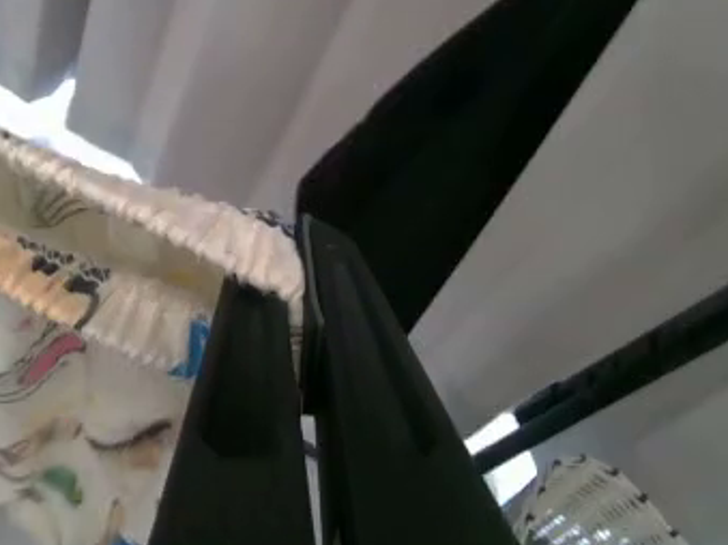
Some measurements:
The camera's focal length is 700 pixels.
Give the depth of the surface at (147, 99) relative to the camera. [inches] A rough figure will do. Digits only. 46
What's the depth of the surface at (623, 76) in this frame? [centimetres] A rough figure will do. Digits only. 89
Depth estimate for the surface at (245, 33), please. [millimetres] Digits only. 1006
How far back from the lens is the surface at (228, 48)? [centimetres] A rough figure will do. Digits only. 103
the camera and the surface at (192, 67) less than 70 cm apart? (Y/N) N
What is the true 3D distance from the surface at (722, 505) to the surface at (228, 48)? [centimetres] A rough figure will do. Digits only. 110
